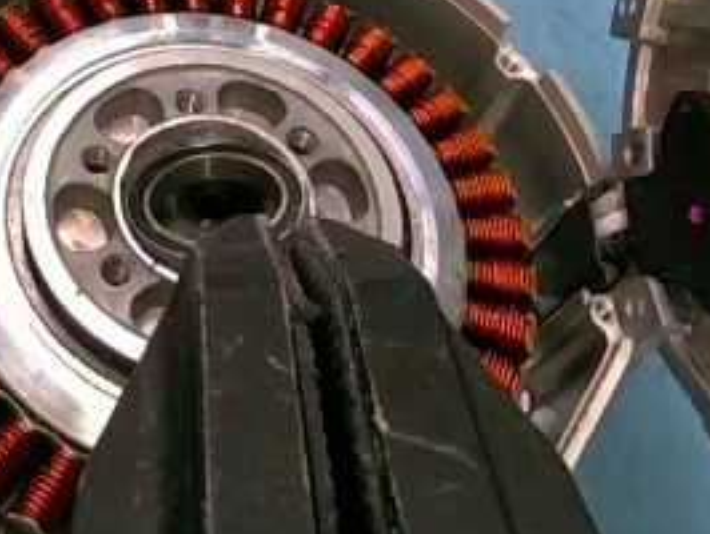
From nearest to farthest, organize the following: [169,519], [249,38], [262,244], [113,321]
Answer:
[169,519] → [262,244] → [113,321] → [249,38]

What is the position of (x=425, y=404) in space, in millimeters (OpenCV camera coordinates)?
(4, 9, 70)

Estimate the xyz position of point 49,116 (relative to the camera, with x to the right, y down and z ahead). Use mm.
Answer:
(-36, -17, 119)

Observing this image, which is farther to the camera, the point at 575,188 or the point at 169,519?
the point at 575,188

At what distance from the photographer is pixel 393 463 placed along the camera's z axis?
0.214 ft

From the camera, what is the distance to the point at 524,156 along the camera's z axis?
14.1 cm

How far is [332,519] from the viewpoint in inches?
2.49

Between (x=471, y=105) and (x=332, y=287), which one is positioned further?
(x=471, y=105)

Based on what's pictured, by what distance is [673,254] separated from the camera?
0.376ft

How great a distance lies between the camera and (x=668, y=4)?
12.0 centimetres

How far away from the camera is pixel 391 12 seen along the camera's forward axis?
0.479 feet

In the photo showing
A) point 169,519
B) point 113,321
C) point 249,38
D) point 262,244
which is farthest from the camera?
point 249,38

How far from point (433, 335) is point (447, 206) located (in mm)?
51

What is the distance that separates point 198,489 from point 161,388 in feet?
0.04

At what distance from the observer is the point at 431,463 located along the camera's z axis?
6.6 centimetres

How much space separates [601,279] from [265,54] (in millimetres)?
47

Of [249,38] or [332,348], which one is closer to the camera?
[332,348]

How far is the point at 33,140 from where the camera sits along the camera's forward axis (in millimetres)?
117

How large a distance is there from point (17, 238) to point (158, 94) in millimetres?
25

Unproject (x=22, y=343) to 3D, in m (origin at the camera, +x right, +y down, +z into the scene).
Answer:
(-0.034, 0.008, 0.107)

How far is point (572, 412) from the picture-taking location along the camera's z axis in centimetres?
12.0
